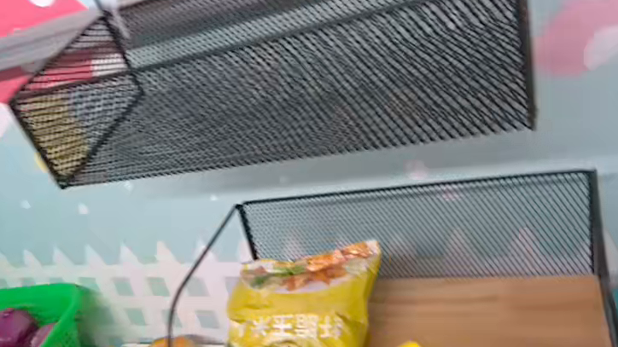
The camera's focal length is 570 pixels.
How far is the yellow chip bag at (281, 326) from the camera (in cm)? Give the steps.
Actual size ≈ 10.6 cm
Endpoints: (228, 314), (363, 346)
Size in the image = √((363 - 228)² + (346 - 314)²) = 139 px
Depth = focal length × actual size / size in the image = 570 × 10.6 / 139 = 43.5 cm
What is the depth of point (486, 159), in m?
0.519
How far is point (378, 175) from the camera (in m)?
0.568
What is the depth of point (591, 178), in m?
0.423
